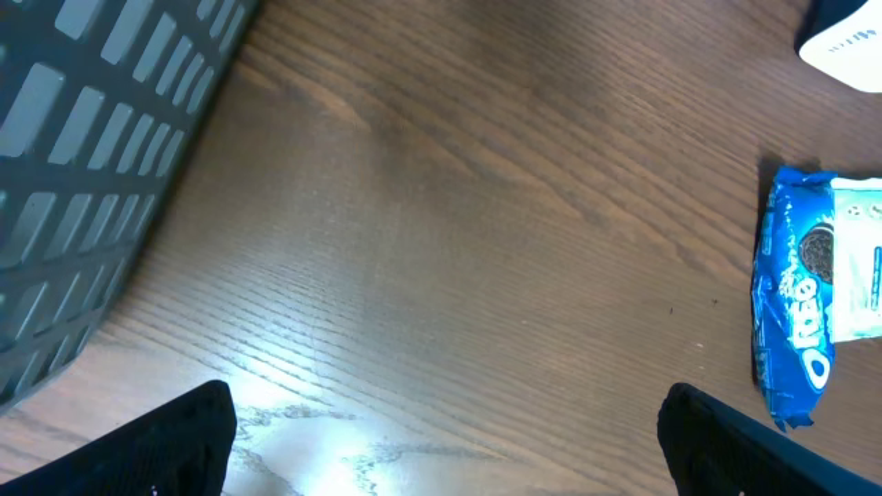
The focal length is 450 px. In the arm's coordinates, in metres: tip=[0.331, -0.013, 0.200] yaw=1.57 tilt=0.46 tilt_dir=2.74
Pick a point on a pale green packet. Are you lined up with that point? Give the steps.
Pale green packet: pixel (856, 193)
Where the gripper would land: (382, 289)
Error right in the image ≈ 0.361 m
Error up in the image ≈ 0.071 m
Image right, in the arm's axes = (cos(yaw), sin(yaw)) = (cos(1.57), sin(1.57)) = (0.001, 1.000)
Image up, in the arm's axes = (-sin(yaw), cos(yaw)) = (-1.000, 0.001)
Move = error right · image right + error up · image up = 0.361 · (0.001, 1.000) + 0.071 · (-1.000, 0.001) = (-0.071, 0.361) m
New position = tip + move = (0.331, -0.013) + (-0.071, 0.361) = (0.260, 0.348) m
Length of the move = √((-0.071)² + 0.361²) = 0.368 m
Lined up (within 0.02 m)? 0.368 ≥ 0.02, so no
